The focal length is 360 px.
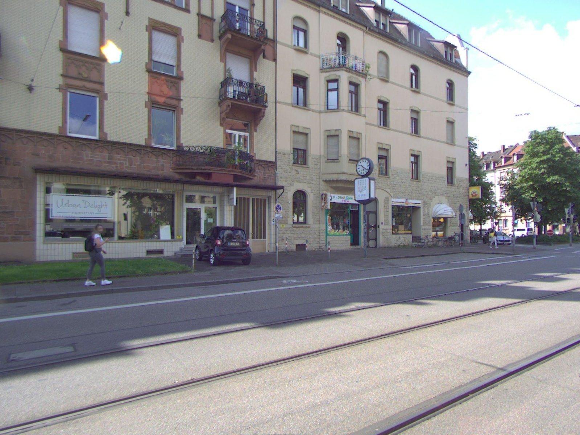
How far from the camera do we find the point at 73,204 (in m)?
14.9

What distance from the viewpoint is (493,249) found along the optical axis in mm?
24938

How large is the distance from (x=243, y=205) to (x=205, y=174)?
9.80 feet

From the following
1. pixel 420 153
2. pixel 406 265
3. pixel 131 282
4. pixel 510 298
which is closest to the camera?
pixel 510 298

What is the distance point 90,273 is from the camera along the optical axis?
949 cm

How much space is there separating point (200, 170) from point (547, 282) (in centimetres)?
1460

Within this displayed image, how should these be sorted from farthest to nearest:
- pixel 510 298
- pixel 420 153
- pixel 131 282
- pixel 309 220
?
1. pixel 420 153
2. pixel 309 220
3. pixel 131 282
4. pixel 510 298

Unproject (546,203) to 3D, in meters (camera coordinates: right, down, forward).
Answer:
(30.04, -1.51, 42.64)

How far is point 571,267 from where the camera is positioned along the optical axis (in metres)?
13.8

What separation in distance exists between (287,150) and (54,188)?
12.4 m

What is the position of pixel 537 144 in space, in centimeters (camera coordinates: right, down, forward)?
(2932, -830, 4311)

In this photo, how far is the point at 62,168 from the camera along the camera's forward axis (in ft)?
45.6

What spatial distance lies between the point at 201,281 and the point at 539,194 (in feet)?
157

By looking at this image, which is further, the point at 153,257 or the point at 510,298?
the point at 153,257

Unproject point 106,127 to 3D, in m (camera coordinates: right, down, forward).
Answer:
(-8.16, -3.86, 15.69)

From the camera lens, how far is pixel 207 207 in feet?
69.0

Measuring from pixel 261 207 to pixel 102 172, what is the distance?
8629mm

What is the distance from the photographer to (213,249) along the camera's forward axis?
1409 centimetres

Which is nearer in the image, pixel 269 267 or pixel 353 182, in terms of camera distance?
pixel 269 267

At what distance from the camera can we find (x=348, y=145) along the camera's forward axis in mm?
23215

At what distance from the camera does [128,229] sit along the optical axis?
20658 millimetres

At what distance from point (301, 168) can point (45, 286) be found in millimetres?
15666

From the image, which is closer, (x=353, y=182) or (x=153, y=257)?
(x=153, y=257)
